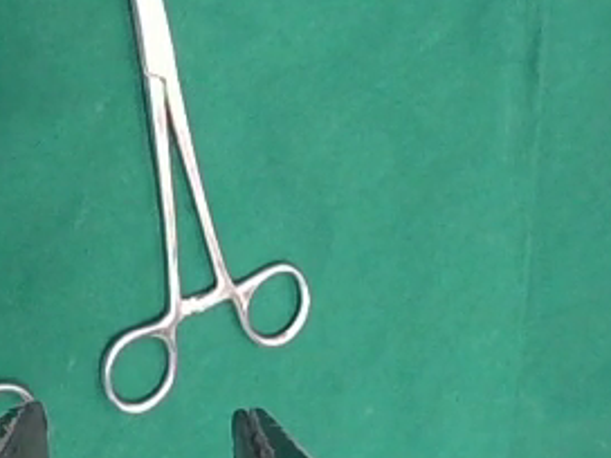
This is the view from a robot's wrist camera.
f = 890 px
Measured from the camera, the point at (x=73, y=248) is 8.8 in away.
From the viewpoint of this photo, the point at (x=297, y=304) is 10.9 in away.
As the crow flies, the point at (x=315, y=409) to the point at (x=297, y=304) is 1.8 in.
The point at (x=497, y=319) appears at a camera distance of 13.4 in.
The point at (x=452, y=167) has a depth from the camera of 11.5 in.
